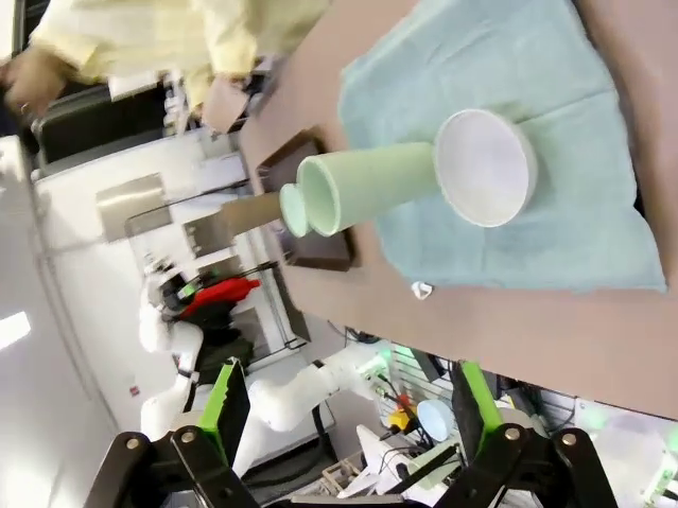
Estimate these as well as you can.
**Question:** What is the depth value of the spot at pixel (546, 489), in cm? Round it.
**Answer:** about 8 cm

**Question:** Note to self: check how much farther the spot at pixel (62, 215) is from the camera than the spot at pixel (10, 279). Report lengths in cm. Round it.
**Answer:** about 97 cm

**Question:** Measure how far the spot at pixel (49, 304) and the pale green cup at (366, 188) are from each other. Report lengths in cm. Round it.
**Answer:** about 393 cm

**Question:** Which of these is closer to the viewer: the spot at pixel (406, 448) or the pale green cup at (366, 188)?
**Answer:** the pale green cup at (366, 188)

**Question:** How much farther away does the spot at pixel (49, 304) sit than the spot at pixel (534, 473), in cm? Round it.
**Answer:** about 293 cm

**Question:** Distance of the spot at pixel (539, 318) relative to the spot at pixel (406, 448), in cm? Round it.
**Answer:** about 79 cm

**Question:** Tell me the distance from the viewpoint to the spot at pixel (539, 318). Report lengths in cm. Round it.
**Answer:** about 40 cm

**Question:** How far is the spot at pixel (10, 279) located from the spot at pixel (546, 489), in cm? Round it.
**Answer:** about 364 cm

